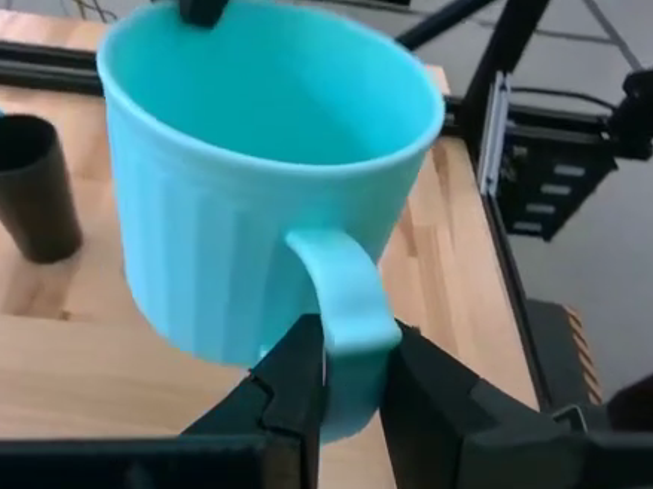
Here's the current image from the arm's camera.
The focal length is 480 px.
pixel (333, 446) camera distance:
25cm
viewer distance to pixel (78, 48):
62cm
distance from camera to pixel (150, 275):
13cm
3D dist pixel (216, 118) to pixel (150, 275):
6cm
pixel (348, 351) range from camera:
9cm
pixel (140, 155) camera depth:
11cm
